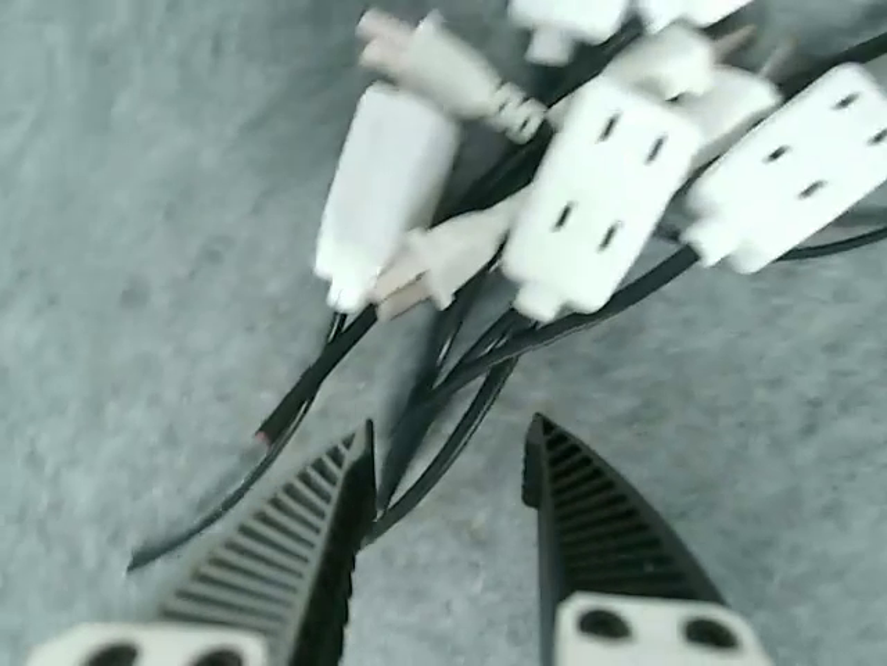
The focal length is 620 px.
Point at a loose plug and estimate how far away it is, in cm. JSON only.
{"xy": [437, 262], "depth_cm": 16.7}
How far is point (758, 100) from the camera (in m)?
0.161
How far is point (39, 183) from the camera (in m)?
0.190
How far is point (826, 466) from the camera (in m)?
0.197
